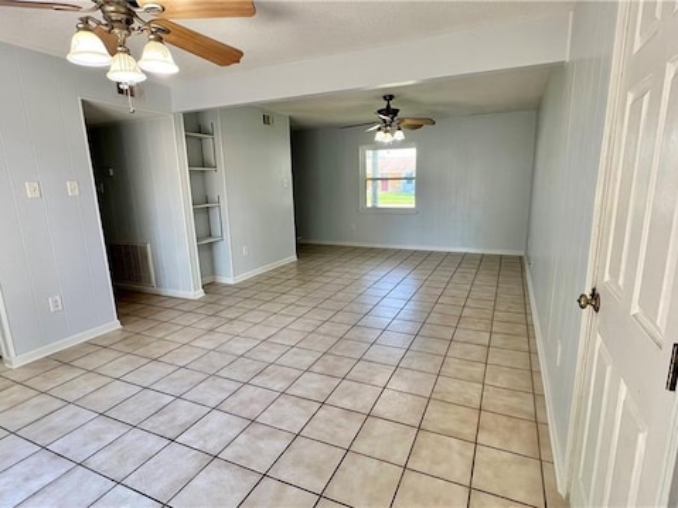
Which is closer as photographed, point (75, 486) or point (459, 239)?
point (75, 486)

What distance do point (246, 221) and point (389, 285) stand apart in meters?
2.18

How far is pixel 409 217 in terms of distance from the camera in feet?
22.4

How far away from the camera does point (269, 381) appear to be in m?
2.49

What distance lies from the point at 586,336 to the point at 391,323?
2.20 m

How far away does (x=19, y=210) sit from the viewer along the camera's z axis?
9.24ft

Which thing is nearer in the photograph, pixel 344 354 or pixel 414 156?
pixel 344 354

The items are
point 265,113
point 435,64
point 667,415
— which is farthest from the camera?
point 265,113

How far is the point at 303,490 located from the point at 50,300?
2740 millimetres

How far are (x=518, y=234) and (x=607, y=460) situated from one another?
5.60 m

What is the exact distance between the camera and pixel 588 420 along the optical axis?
1258 millimetres

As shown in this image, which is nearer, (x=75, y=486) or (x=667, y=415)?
(x=667, y=415)

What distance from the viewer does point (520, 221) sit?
6008 mm

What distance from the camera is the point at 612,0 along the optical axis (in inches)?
48.1

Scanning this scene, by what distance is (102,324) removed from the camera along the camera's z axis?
3.40 m

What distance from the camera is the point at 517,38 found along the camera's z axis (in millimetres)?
2408

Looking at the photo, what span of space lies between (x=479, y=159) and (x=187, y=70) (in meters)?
4.70

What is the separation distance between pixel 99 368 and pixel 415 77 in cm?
327

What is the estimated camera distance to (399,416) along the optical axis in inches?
81.6

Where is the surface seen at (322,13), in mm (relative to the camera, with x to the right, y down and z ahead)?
(-103, -1506, 2243)

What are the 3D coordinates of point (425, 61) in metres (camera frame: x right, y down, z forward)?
(0.65, -1.45, 2.68)

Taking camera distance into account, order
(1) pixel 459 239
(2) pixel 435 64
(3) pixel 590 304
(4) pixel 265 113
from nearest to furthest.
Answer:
(3) pixel 590 304
(2) pixel 435 64
(4) pixel 265 113
(1) pixel 459 239

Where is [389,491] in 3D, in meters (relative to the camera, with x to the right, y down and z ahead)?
(0.23, 1.05, 1.58)
